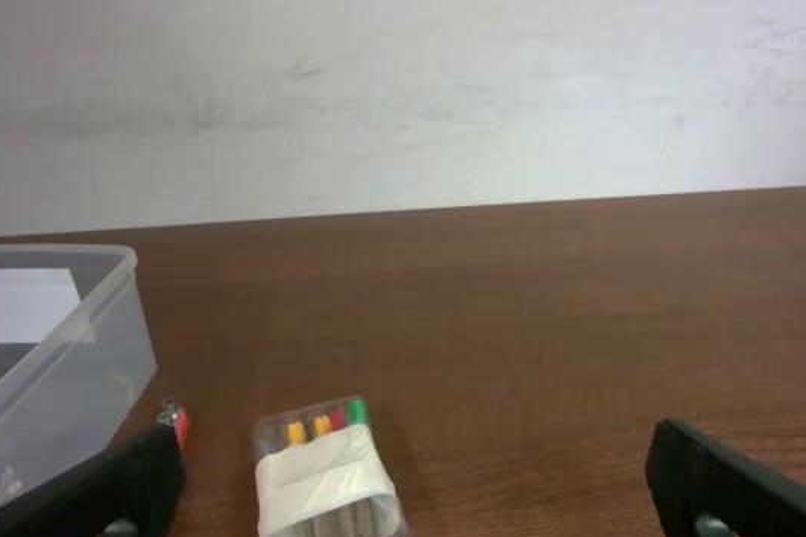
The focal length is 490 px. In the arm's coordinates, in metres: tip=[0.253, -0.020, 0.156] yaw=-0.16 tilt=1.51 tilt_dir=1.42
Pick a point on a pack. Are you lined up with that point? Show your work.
Pack: pixel (324, 471)
Going straight down, the gripper lands: below the picture
Gap right in the picture: about -0.052 m
Gap up in the picture: about 0.103 m
Picture right, in the arm's axes = (cos(yaw), sin(yaw)) = (cos(-0.16), sin(-0.16)) = (0.987, -0.159)
Picture up, in the arm's axes = (-sin(yaw), cos(yaw)) = (0.159, 0.987)
Move = gap right * picture right + gap up * picture up = -0.052 * (0.987, -0.159) + 0.103 * (0.159, 0.987) = (-0.035, 0.110) m
New position = tip + move = (0.253, -0.020) + (-0.035, 0.110) = (0.218, 0.090) m
Length of the move = sqrt((-0.035)^2 + 0.110^2) = 0.115 m
Lined up (within 0.02 m)? 0.115 >= 0.02, so no
